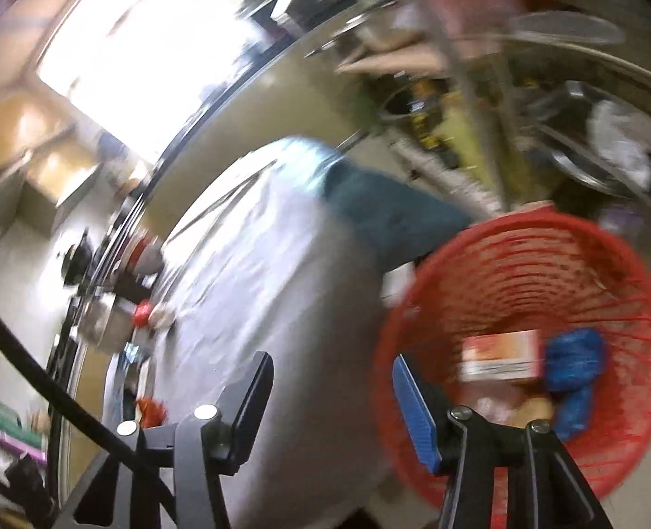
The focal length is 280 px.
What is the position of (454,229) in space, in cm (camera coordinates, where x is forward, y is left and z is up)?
(39.3, -19.4, 5.5)

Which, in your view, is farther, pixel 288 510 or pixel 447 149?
pixel 447 149

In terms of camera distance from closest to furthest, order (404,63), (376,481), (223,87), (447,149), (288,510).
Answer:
1. (288,510)
2. (376,481)
3. (404,63)
4. (447,149)
5. (223,87)

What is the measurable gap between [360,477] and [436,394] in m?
0.167

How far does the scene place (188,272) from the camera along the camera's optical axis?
18.74 inches

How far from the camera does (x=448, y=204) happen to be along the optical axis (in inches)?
16.94

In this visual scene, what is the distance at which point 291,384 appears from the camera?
19.0 cm

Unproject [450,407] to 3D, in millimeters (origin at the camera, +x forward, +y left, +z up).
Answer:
(74, -39, -44)

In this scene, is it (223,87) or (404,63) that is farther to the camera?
(223,87)

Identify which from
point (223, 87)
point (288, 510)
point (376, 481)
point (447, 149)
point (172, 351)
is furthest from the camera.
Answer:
point (223, 87)

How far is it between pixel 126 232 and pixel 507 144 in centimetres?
157.3

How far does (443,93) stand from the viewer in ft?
1.838

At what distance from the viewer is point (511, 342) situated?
22.1 centimetres

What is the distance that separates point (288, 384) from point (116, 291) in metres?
0.636

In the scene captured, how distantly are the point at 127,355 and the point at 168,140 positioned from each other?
204.9cm

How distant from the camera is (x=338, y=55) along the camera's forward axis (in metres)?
0.686

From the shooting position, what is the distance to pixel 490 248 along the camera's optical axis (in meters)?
0.220

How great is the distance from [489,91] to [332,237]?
14.56 inches

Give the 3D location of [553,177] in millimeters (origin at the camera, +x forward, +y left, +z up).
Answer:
(484, -540, 221)

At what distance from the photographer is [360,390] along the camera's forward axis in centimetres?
20.5

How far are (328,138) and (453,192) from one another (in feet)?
3.436

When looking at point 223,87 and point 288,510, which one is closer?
point 288,510

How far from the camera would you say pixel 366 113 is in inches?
58.30
